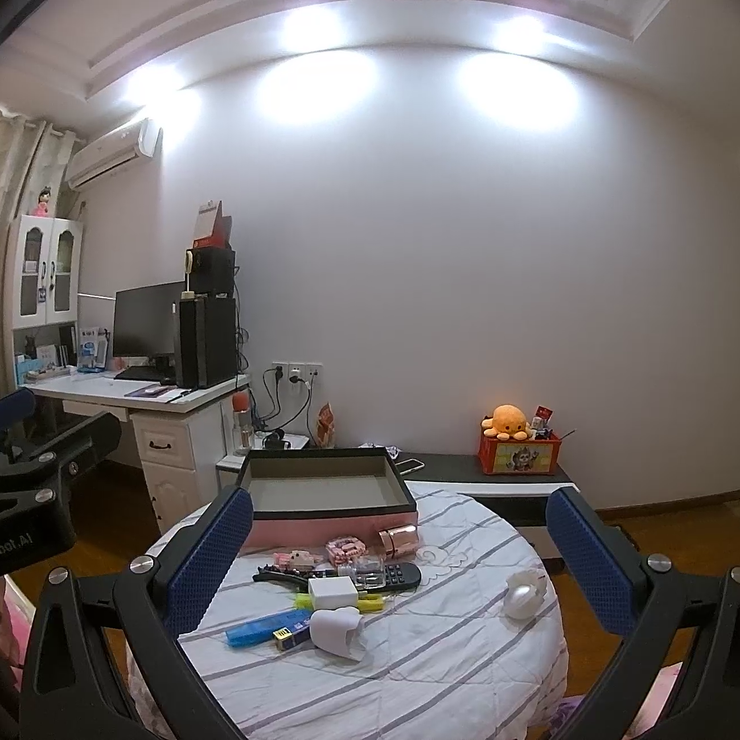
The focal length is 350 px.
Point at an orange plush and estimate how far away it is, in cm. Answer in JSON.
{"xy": [506, 425], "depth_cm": 132.5}
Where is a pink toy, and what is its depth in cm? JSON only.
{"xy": [345, 548], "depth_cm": 42.4}
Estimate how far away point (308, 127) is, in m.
1.271
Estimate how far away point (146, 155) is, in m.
1.255
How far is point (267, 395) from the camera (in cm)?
154.7
